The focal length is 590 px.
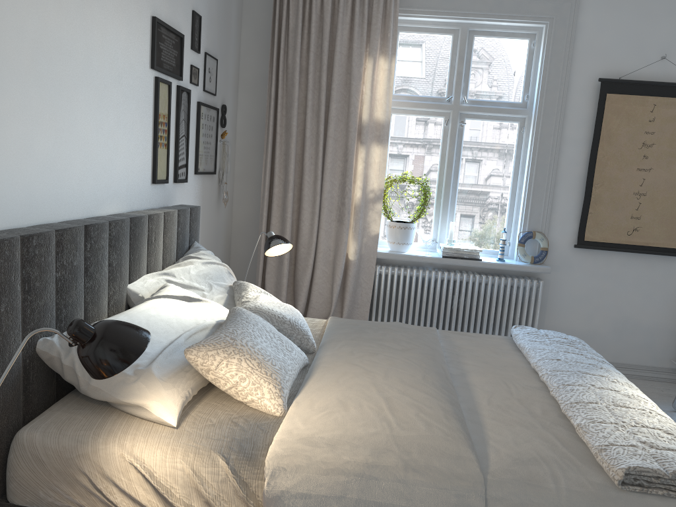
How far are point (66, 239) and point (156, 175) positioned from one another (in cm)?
106

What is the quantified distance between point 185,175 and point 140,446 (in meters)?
1.96

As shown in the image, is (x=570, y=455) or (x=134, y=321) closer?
(x=570, y=455)

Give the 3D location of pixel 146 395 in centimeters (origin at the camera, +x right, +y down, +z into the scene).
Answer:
(-56, 38, 170)

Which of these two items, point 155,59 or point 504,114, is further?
point 504,114

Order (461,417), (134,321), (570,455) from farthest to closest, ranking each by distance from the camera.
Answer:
(134,321) → (461,417) → (570,455)

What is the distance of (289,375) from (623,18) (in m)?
3.42

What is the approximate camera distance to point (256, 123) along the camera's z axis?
418 centimetres

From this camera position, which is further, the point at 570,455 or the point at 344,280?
the point at 344,280

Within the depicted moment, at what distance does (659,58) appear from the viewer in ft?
12.6

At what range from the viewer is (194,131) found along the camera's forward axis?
3.36 metres

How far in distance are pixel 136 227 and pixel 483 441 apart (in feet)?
5.02

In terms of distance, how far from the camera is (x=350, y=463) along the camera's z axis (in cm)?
153

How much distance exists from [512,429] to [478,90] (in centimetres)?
292

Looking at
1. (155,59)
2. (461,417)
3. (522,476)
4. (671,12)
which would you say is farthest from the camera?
(671,12)

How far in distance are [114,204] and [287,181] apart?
5.22ft

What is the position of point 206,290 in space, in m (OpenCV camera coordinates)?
(-0.59, 0.12, 2.64)

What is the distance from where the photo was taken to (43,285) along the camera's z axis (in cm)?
174

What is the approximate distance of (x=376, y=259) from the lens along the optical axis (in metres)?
4.24

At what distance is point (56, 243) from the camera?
5.89ft

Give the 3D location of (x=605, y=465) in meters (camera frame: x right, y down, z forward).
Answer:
(0.72, 0.54, 1.57)

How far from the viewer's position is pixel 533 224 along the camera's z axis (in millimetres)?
4074

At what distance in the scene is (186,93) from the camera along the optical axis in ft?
10.4
